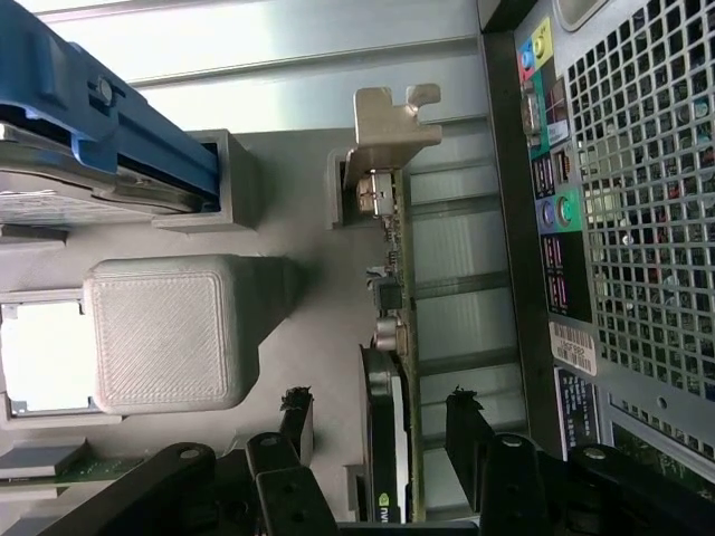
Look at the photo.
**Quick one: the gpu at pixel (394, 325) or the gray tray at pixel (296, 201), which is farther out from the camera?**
The gray tray

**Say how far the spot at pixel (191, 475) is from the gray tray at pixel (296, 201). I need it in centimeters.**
~14.6 cm

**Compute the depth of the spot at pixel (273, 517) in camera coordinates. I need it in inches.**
~3.0 in

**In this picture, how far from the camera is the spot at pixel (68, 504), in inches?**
~8.6 in

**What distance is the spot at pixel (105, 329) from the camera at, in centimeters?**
~7.8 cm

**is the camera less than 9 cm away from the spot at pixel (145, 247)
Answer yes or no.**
No

